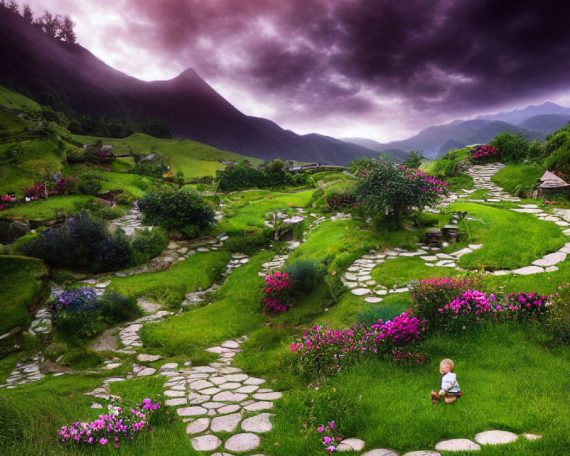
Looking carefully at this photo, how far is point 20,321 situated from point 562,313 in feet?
32.3

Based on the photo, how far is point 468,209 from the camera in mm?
10289

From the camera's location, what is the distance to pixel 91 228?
945 centimetres

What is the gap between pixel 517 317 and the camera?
15.0 ft

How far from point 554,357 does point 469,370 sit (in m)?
1.10

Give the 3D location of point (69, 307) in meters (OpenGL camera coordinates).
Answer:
(-4.68, -1.73, -6.34)

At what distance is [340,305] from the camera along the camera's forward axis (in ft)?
20.5

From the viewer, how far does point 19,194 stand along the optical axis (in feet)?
46.7

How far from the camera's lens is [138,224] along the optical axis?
13.6 m

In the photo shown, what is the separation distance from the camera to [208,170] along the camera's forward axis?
3034cm

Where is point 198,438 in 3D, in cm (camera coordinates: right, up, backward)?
(-92, -224, -311)

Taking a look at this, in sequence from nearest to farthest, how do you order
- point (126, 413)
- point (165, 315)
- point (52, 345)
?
point (126, 413)
point (52, 345)
point (165, 315)

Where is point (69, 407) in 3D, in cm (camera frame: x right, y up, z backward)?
(-259, -215, -349)

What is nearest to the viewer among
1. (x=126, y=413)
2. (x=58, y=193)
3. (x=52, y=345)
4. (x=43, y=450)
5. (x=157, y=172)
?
(x=43, y=450)

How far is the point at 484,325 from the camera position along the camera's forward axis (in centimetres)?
453

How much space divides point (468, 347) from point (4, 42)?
109 metres

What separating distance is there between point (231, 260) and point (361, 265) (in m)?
5.35

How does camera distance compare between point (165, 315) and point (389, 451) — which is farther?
point (165, 315)

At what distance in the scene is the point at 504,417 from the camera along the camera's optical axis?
2.76 metres

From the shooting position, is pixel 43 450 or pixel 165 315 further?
pixel 165 315

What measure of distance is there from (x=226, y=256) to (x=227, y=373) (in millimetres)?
6554

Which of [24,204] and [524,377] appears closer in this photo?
[524,377]

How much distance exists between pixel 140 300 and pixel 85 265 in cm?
293
